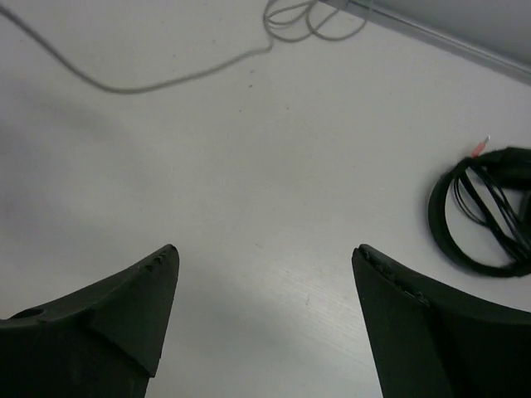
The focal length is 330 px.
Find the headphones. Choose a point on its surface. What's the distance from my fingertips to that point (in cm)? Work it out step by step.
Where the fingertips would meet: pixel (265, 252), depth ≈ 14.9 cm
Headphones: pixel (504, 169), depth ≈ 41.9 cm
Ahead = object depth − fingertip depth = 41.9 − 14.9 = 27.0 cm
Right of the fingertips ≈ 30.7 cm
Down from the fingertips ≈ -6.4 cm
Total distance = √(ahead² + right² + down²) = √(27.0² + 30.7² + (-6.4)²) = 41.4 cm
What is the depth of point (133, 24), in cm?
55.0
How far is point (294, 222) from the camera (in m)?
0.45
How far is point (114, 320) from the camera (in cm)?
8.7
